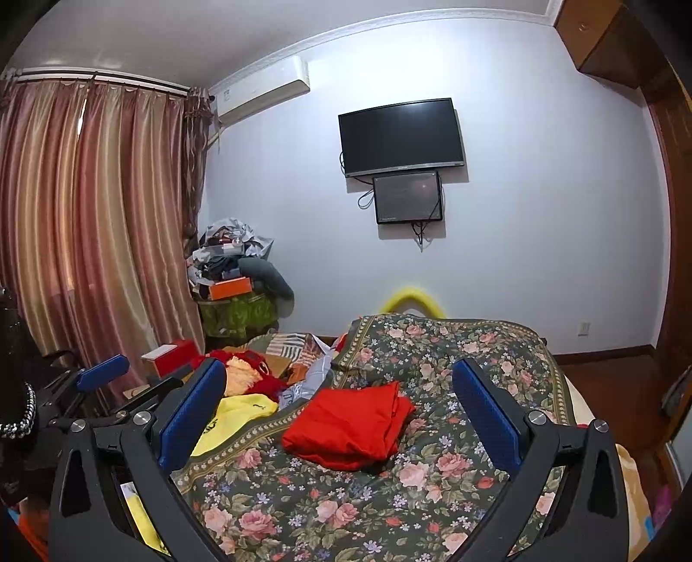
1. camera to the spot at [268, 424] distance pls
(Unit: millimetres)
554 mm
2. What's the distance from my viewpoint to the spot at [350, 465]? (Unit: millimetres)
433 mm
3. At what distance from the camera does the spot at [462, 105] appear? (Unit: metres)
1.217 m
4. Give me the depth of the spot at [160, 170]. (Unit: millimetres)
1577 mm
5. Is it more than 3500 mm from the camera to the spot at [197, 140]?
no
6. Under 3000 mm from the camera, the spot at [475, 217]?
yes
